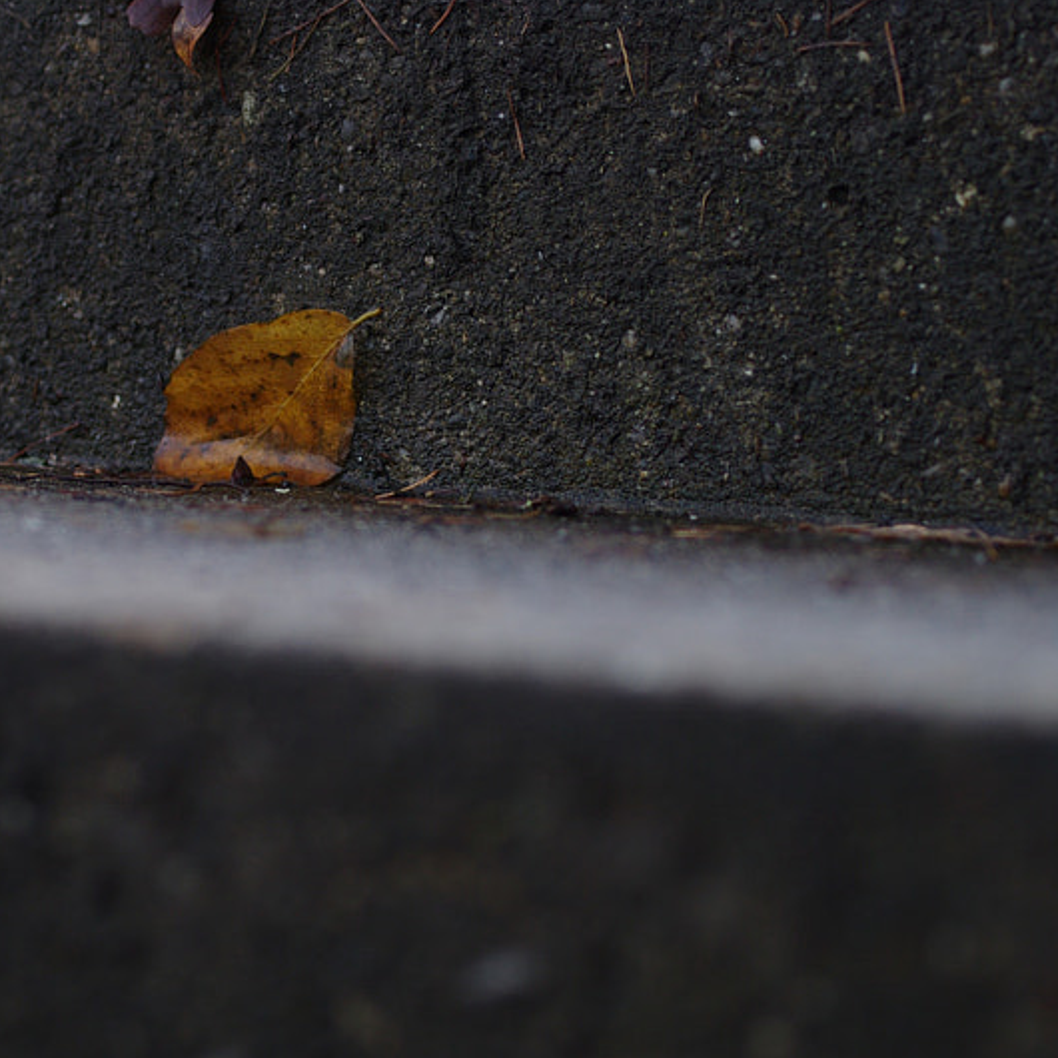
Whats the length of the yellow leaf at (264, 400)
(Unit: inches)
around 2.6 inches
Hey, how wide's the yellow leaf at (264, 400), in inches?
around 1.8 inches
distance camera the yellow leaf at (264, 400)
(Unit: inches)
around 32.6 inches
